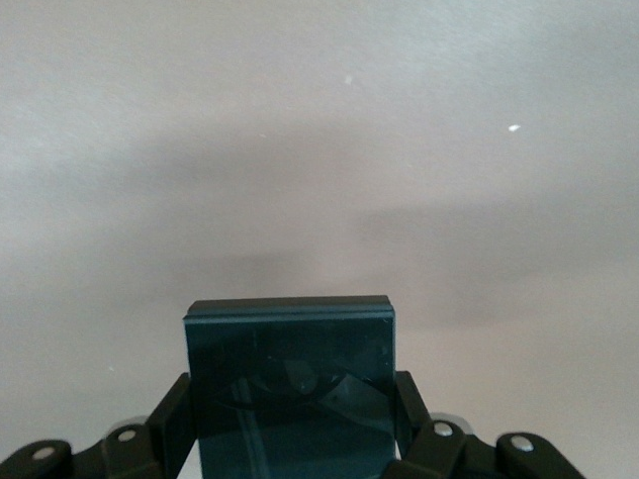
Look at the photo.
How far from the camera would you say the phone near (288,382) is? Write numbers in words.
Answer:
five inches
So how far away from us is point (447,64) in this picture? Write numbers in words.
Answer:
eight inches
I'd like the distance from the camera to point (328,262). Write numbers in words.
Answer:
ten inches
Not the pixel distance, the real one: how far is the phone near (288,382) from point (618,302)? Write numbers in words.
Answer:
ten inches
